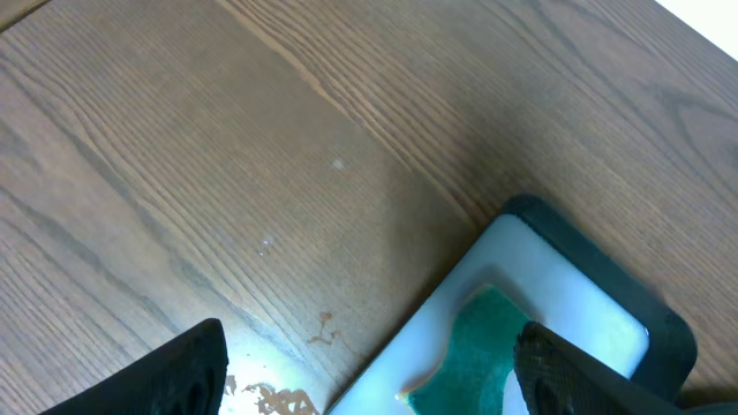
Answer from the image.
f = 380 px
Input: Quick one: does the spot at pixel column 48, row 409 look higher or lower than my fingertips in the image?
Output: Lower.
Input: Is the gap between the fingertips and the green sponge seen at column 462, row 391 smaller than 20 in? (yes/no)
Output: Yes.
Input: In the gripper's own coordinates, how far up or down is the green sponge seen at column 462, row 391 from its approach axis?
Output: Down: 6.7 in.
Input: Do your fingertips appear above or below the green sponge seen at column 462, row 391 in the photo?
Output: Above.
